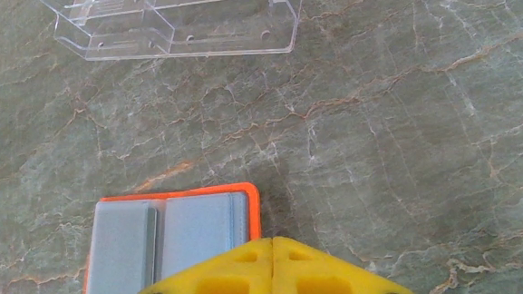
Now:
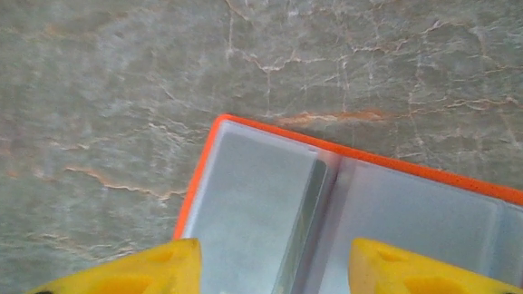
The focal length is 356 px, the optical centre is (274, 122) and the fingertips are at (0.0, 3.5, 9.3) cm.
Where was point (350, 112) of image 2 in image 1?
[172, 168]
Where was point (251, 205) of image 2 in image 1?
[118, 256]
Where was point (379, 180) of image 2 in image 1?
[178, 207]
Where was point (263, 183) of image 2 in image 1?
[123, 238]
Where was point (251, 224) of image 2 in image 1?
[120, 270]
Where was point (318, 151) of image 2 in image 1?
[149, 202]
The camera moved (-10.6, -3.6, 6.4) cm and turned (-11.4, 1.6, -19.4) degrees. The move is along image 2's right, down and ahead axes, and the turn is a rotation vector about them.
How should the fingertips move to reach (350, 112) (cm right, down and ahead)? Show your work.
Same point in image 1: (172, 168)
Lens distortion: small
Corrected for the turn = (172, 168) rotated by (11.4, -1.6, 19.4) degrees = (163, 60)
Shift in x = 163 - 350 = -187 px
Pixels from centre = 163 - 274 = -111 px
Depth = (focal length × move right - pixels from centre × move ahead) / shift = (356 × (-10.6) - (-111) × 6.4) / (-187) = (-3773.6 - (-710.4)) / (-187) = -3063.2 / (-187) = 16.4 cm
Right of the camera = (x - centre x) × depth / focal length = (350 - 274) × 16.4 / 356 = 3.5 cm
Down from the camera = (y - centre y) × depth / focal length = (112 - 122) × 16.4 / 356 = -0.5 cm
From the fingertips = (right, down, depth) - fingertips = (3.5, -0.5, 16.4) - (0.0, 3.5, 9.3) = (3.5, -4.0, 7.1) cm
If I closed now, would that point be between the fingertips? no
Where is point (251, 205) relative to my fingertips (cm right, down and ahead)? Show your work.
Same point in image 1: (118, 256)
Lens distortion: small
Corrected for the turn = (118, 256) rotated by (11.4, -1.6, 19.4) degrees = (89, 124)
Shift in x = 89 - 251 = -162 px
Pixels from centre = 89 - 274 = -185 px
Depth = (focal length × move right - pixels from centre × move ahead) / shift = (356 × (-10.6) - (-185) × 6.4) / (-162) = (-3773.6 - (-1184)) / (-162) = -2589.6 / (-162) = 16.0 cm
Right of the camera = (x - centre x) × depth / focal length = (251 - 274) × 16.0 / 356 = -1.0 cm
Down from the camera = (y - centre y) × depth / focal length = (205 - 122) × 16.0 / 356 = 3.7 cm
From the fingertips = (right, down, depth) - fingertips = (-1.0, 3.7, 16.0) - (0.0, 3.5, 9.3) = (-1.0, 0.2, 6.7) cm
If I closed now, would that point be between the fingertips? no
